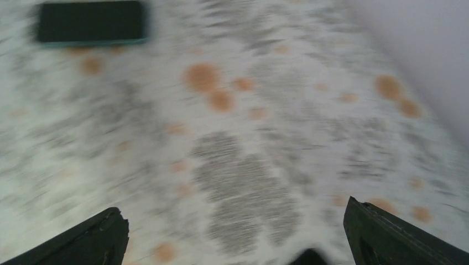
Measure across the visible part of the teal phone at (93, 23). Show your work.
Real size ~ 14.1 cm
Edges: (37, 25), (148, 22)
Apparent size = sqrt((148 - 37)**2 + (25 - 22)**2) = 111 px
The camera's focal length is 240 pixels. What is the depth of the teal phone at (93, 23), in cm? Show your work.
Distance = focal length * real size / apparent size = 240 * 14.1 / 111 = 30.5 cm
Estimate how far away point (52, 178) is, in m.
0.260
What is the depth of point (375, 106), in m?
0.326
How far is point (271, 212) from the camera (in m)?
0.271
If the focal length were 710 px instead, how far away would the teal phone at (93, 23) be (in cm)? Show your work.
Distance = focal length * real size / apparent size = 710 * 14.1 / 111 = 90.2 cm
